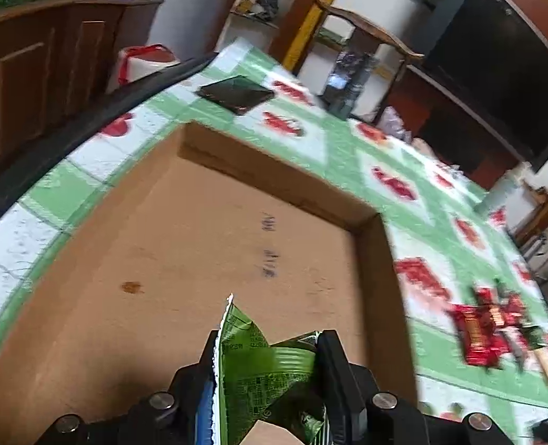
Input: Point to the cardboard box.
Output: (183, 237)
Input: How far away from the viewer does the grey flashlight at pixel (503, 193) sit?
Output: I can't tell, because I don't see any grey flashlight.
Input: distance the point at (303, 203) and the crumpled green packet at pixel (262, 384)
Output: roughly 22.8 centimetres
